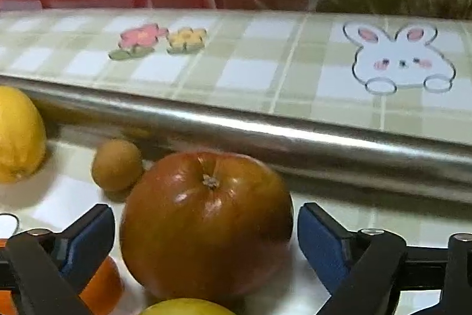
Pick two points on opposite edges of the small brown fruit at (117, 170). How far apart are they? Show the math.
True size: about 2.7 cm
Edge pixels: (117, 139), (117, 191)
Size in pixels = 191 - 139 = 52 px
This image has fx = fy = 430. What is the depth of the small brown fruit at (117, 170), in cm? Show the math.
Distance from the camera = focal length * true size / size in pixels = 430 * 2.7 / 52 = 22.3 cm
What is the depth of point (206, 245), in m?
0.14
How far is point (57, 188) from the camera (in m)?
0.23
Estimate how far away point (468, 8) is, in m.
0.45
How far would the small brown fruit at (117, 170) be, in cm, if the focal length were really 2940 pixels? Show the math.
Distance from the camera = focal length * true size / size in pixels = 2940 * 2.7 / 52 = 152.7 cm
